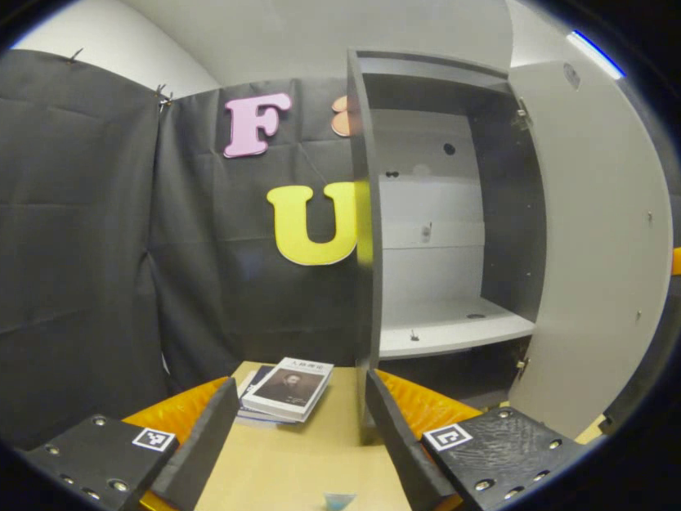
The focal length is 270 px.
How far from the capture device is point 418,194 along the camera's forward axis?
768mm

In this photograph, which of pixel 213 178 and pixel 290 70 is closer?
pixel 213 178

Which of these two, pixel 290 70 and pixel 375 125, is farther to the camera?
pixel 290 70

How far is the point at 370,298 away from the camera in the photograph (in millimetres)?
479

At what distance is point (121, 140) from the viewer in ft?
2.351

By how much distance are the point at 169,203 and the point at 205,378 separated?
3.175 ft

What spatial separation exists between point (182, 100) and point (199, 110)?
0.524 feet

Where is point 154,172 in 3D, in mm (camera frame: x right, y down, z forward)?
(-864, -450, 944)

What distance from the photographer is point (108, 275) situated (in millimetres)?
677

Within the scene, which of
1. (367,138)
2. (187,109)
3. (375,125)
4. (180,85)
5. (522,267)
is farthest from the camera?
(180,85)

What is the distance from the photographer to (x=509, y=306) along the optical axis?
0.620 m

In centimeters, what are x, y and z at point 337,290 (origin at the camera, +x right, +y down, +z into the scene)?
(-1.1, 15.4, 100.1)

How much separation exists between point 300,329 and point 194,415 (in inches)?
37.90

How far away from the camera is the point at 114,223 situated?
719mm

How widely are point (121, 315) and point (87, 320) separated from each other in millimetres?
161

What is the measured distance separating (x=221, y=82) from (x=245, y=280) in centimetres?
297.9

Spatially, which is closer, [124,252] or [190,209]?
[124,252]

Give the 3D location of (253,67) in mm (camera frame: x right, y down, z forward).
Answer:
(-869, -2417, 2089)

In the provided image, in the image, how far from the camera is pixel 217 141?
3.259ft

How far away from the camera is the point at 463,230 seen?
780 millimetres

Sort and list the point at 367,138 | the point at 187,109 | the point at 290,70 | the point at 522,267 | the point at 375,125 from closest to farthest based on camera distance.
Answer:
1. the point at 367,138
2. the point at 522,267
3. the point at 375,125
4. the point at 187,109
5. the point at 290,70

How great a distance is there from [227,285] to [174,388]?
29.13 inches

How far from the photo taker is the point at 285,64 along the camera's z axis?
2.087 metres
